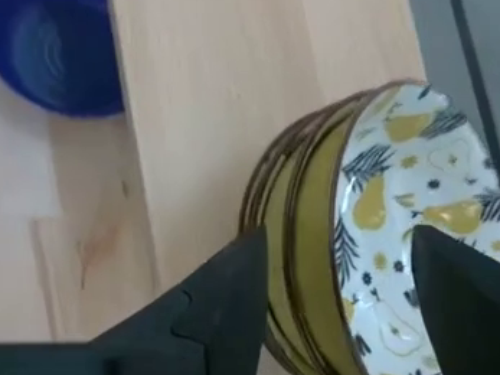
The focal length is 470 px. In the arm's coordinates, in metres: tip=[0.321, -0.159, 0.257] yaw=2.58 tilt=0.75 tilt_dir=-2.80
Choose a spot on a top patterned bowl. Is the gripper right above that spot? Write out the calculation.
Top patterned bowl: at (417, 179)
Going straight down, the gripper lands at: (188, 248)
Error right in the image: about 0.083 m
Error up in the image: about 0.030 m
Image right, in the arm's axes = (cos(yaw), sin(yaw)) = (cos(2.58), sin(2.58)) = (-0.846, 0.533)
Image up, in the arm's axes = (-sin(yaw), cos(yaw)) = (-0.533, -0.846)
Move = error right * image right + error up * image up = 0.083 * (-0.846, 0.533) + 0.030 * (-0.533, -0.846) = (-0.086, 0.019) m
Goal = tip + move = (0.321, -0.159) + (-0.086, 0.019) = (0.235, -0.140) m
Length of the move = sqrt((-0.086)^2 + 0.019^2) = 0.088 m
Lined up (within 0.02 m)? 0.088 >= 0.02, so no
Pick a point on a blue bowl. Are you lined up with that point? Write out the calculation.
Blue bowl: at (42, 18)
Going straight down, the gripper lands at: (188, 248)
Error right in the image: about -0.070 m
Error up in the image: about 0.162 m
Image right, in the arm's axes = (cos(yaw), sin(yaw)) = (cos(2.58), sin(2.58)) = (-0.846, 0.533)
Image up, in the arm's axes = (-sin(yaw), cos(yaw)) = (-0.533, -0.846)
Move = error right * image right + error up * image up = -0.070 * (-0.846, 0.533) + 0.162 * (-0.533, -0.846) = (-0.027, -0.174) m
Goal = tip + move = (0.321, -0.159) + (-0.027, -0.174) = (0.294, -0.333) m
Length of the move = sqrt((-0.027)^2 + (-0.174)^2) = 0.176 m
Lined up (within 0.02 m)? 0.176 >= 0.02, so no
